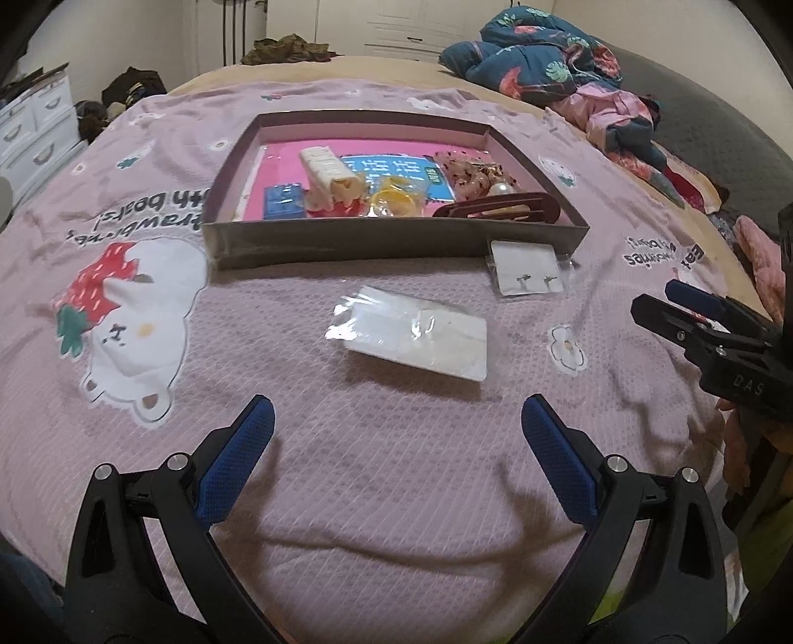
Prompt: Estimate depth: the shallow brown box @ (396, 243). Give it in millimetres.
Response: 195 mm.

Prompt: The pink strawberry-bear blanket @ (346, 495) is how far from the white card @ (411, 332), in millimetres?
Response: 80 mm.

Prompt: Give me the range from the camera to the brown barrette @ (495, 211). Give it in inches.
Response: 8.8 in.

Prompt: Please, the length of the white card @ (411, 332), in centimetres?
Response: 7.9 cm.

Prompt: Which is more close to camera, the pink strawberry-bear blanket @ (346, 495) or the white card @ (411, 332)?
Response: The pink strawberry-bear blanket.

